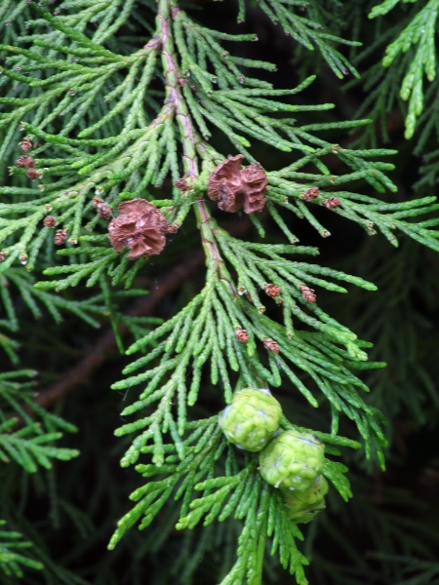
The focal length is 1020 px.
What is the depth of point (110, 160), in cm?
18.1
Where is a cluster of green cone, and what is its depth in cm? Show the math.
Position in the image: (278, 451)
Opposite edges: (235, 393), (321, 509)
Apparent size = √((321 − 235)² + (509 − 393)²) = 144 px
True size ≈ 2.3 cm
Depth = focal length × true size ÷ apparent size = 1020 × 2.3 ÷ 144 = 16.3 cm
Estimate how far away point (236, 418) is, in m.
0.161
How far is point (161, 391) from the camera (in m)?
0.172
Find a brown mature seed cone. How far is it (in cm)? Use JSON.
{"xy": [139, 229], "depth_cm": 16.9}
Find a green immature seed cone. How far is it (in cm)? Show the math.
Position in the image: (251, 418)
Opposite edges: (234, 444), (268, 390)
Apparent size = √((268 − 234)² + (444 − 390)²) = 64 px
True size ≈ 1.0 cm
Depth = focal length × true size ÷ apparent size = 1020 × 1.0 ÷ 64 = 15.9 cm
